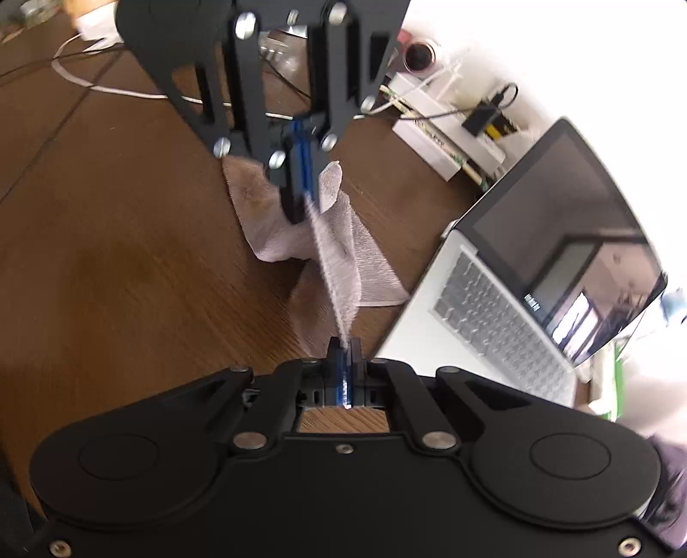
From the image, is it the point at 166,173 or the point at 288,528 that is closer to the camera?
the point at 288,528

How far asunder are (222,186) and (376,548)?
30.9cm

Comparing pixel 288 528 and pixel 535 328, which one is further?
pixel 535 328

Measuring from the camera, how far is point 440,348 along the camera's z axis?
0.986 ft

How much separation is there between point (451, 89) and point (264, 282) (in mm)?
402

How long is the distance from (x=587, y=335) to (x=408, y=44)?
0.55 m

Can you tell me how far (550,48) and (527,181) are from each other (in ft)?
1.03

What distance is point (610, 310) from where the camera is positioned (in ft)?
1.14

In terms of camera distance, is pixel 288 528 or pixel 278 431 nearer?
pixel 288 528

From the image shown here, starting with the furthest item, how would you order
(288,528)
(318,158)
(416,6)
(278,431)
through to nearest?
(416,6) → (318,158) → (278,431) → (288,528)

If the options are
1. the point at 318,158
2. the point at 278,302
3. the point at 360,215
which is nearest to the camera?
the point at 318,158

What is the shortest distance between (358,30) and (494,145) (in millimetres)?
416

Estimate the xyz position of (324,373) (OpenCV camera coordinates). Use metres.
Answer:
(-0.006, 0.033, 0.105)

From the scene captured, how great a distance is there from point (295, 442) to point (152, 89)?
43.2 cm

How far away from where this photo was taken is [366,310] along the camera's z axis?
296 mm

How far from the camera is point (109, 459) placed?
0.130 ft

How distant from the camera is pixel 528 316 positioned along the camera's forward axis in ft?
1.27

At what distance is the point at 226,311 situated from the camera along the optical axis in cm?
24.2

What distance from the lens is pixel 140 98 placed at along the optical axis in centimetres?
29.2

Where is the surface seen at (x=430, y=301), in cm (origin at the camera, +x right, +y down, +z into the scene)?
(9.0, 2.6, 31.8)

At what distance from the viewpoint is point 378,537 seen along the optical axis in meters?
0.03

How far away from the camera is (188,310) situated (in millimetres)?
229

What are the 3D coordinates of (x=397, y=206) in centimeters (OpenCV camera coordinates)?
(6.7, -8.5, 37.8)
